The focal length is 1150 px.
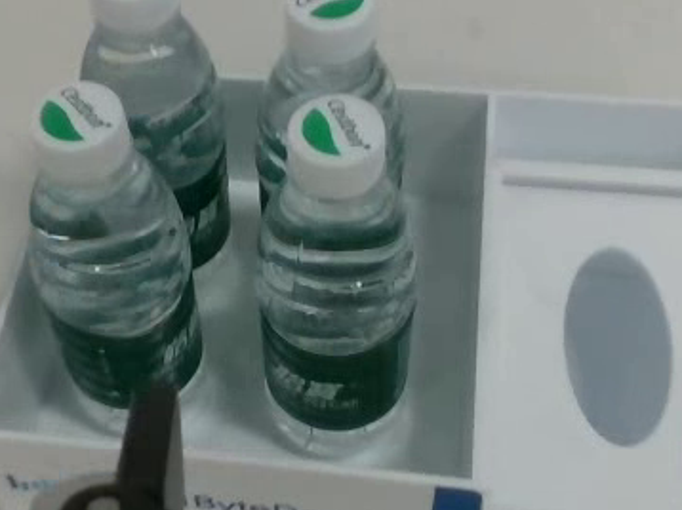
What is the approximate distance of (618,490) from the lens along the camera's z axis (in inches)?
16.50

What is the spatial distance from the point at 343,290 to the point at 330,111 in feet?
0.21

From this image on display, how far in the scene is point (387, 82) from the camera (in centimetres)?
43.5

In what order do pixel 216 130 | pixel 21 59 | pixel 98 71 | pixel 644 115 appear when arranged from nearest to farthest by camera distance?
1. pixel 98 71
2. pixel 216 130
3. pixel 644 115
4. pixel 21 59

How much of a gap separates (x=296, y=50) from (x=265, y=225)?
6.3 centimetres

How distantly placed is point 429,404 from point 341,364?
0.321 ft

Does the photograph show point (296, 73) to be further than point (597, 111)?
No

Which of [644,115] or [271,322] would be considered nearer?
[271,322]

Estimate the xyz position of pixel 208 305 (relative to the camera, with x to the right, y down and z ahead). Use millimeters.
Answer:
(-63, 24, 546)

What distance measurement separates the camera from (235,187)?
0.59 m

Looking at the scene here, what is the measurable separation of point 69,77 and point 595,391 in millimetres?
353

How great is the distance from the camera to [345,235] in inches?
15.16

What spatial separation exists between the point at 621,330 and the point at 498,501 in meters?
0.09

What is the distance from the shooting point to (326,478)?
16.52 inches

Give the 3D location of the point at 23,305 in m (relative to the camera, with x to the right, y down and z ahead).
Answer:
(-0.132, 0.021, 0.470)

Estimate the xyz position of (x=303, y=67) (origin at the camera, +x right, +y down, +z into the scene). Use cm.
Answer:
(-1.3, -6.7, 41.3)

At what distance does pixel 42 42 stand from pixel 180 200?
0.24m

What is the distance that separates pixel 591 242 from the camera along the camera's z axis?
1.583ft

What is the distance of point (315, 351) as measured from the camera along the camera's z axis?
16.61 inches

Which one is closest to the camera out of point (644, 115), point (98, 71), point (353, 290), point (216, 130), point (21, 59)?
point (353, 290)

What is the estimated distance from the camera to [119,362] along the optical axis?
1.454ft

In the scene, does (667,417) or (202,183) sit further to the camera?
(202,183)

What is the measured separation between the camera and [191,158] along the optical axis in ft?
1.51
